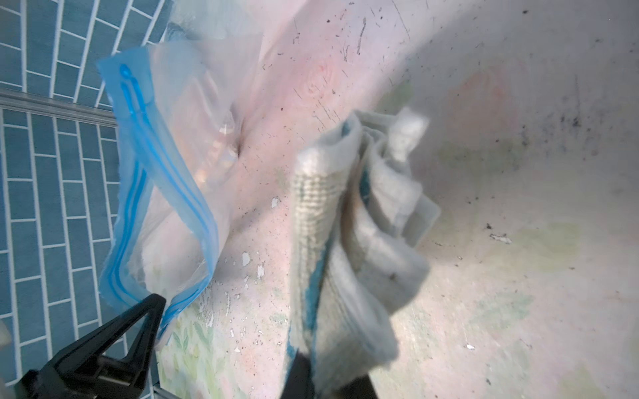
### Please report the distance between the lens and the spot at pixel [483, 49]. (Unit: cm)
Approx. 15.4 centimetres.

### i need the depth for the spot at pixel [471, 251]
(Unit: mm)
Approx. 163 millimetres.

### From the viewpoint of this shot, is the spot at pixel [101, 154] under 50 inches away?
Yes.

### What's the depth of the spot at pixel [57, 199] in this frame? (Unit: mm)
Approx. 559 millimetres.

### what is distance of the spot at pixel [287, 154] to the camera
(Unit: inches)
Approx. 10.5 inches.

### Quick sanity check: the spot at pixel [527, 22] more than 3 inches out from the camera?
Yes.

